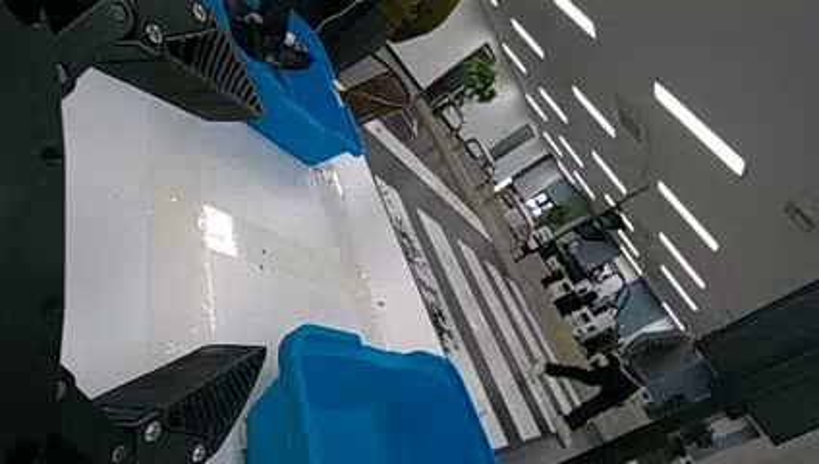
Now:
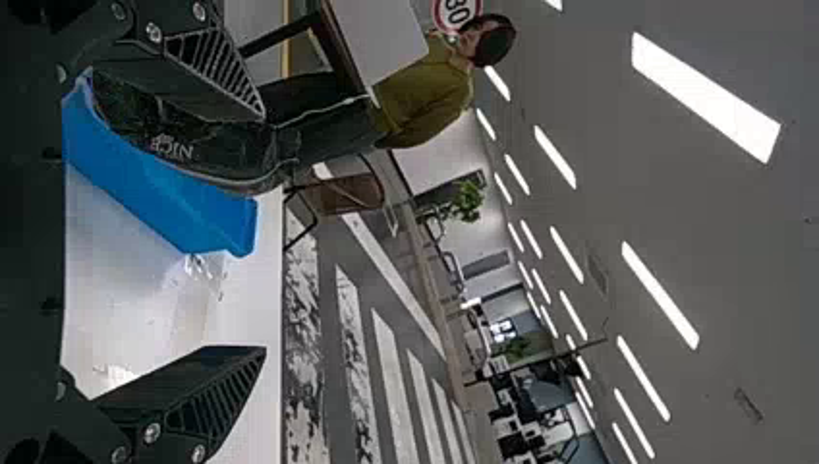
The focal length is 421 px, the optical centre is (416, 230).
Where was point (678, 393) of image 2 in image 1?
[727, 222]
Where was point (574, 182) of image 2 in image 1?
[593, 30]
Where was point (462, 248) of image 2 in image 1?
[484, 131]
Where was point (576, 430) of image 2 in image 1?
[625, 279]
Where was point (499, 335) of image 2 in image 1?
[536, 209]
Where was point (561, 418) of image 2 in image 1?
[609, 272]
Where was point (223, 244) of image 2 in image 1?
[341, 147]
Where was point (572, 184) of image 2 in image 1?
[591, 33]
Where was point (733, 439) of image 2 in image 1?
[783, 252]
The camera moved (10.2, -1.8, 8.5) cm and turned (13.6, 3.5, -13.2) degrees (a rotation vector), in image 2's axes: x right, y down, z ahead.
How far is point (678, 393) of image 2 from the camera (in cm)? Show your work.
Match in image 1: (727, 222)
Lens distortion: small
Without the rotation = (727, 222) rotated by (-13.6, -3.5, 13.2) degrees = (684, 390)
Disparity in x = 684 - 678 = 6 px, too small to triangulate
Estimated depth ≈ 485.2 cm
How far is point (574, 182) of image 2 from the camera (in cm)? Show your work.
Match in image 1: (593, 30)
Lens distortion: small
Without the rotation = (593, 30) rotated by (-13.6, -3.5, 13.2) degrees = (579, 182)
Disparity in x = 579 - 574 = 5 px, too small to triangulate
Estimated depth ≈ 560.6 cm
